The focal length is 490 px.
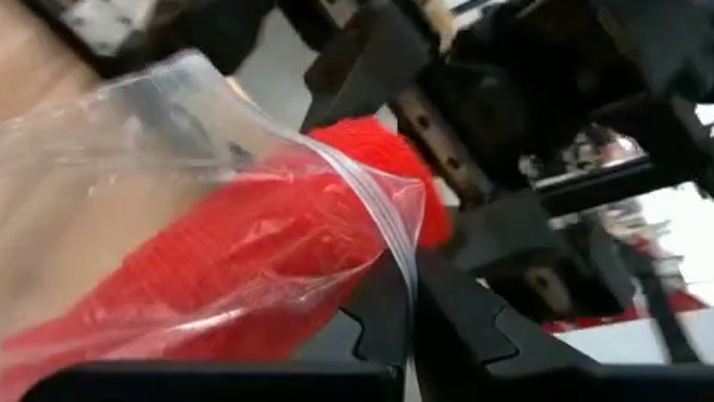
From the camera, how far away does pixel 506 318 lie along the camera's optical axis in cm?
7.0

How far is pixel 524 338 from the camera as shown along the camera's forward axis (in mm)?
64

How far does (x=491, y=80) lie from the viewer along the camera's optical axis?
0.162 m

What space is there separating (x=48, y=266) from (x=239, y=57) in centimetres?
24.5

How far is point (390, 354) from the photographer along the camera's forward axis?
6.1 cm

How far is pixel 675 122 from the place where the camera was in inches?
6.03

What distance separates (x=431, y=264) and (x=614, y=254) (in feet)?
0.364

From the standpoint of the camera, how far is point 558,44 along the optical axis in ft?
0.505

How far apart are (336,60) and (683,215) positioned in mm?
3733

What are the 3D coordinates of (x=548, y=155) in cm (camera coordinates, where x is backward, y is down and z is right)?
(-17.3, -1.6, 6.9)

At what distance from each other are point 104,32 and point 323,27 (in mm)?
403

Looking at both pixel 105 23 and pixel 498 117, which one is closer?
pixel 498 117

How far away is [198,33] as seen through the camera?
17.64 inches

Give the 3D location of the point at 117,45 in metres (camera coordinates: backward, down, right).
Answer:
(-0.503, -0.162, -0.250)

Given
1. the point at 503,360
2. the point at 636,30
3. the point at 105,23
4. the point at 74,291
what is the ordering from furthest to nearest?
the point at 105,23 > the point at 74,291 > the point at 636,30 > the point at 503,360

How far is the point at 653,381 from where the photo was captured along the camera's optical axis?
0.035 m

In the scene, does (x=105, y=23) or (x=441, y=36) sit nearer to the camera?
(x=441, y=36)

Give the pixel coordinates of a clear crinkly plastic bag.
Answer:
(168, 135)
